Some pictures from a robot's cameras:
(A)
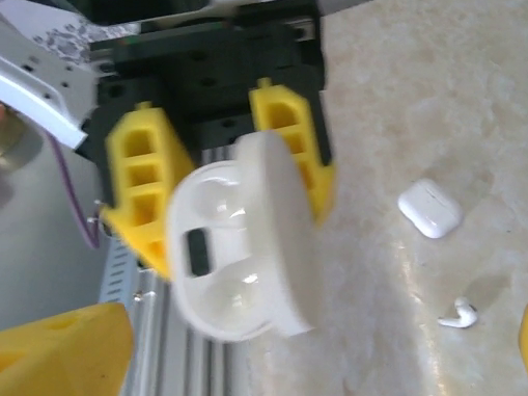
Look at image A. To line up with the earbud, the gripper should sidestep right.
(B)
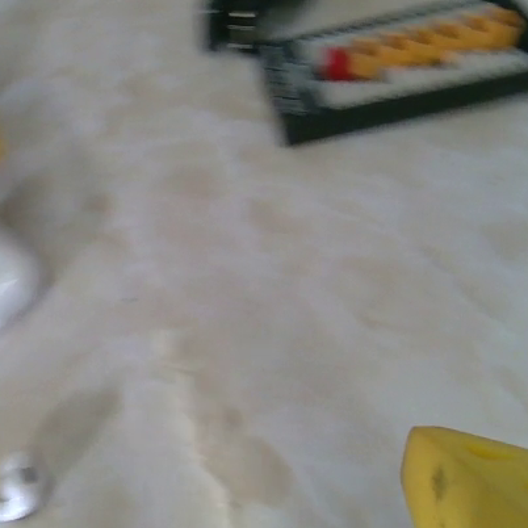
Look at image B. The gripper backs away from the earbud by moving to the right.
